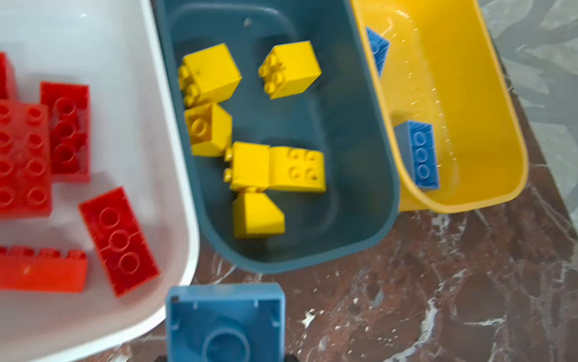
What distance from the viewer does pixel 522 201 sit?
17.79 inches

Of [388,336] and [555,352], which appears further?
[555,352]

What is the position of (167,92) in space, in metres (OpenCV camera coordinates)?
(-0.078, -0.053, 0.194)

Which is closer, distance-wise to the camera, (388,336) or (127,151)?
(127,151)

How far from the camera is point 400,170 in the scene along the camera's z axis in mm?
273

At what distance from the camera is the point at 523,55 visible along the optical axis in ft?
1.800

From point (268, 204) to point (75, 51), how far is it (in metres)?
0.190

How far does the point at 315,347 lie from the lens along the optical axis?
275mm

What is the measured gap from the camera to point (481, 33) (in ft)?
1.229

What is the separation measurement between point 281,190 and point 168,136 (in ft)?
0.396

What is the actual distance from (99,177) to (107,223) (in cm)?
4.1

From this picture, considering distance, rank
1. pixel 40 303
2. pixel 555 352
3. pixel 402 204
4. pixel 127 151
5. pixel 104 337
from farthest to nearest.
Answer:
pixel 555 352 → pixel 402 204 → pixel 127 151 → pixel 40 303 → pixel 104 337

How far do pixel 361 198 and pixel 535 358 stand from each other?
0.279m

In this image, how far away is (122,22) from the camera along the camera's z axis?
232 mm

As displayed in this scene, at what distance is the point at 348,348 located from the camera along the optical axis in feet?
0.950

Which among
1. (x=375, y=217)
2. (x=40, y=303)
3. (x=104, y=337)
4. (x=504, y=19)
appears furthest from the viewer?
(x=504, y=19)

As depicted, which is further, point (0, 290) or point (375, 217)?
point (375, 217)

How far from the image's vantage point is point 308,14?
1.050ft

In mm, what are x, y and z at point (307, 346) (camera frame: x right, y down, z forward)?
(13, 130, 271)

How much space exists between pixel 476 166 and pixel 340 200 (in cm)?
16.4

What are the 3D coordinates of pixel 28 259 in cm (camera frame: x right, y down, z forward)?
(-15.4, 4.4, 16.2)

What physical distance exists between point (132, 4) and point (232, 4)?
0.382 ft

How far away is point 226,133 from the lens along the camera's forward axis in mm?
257
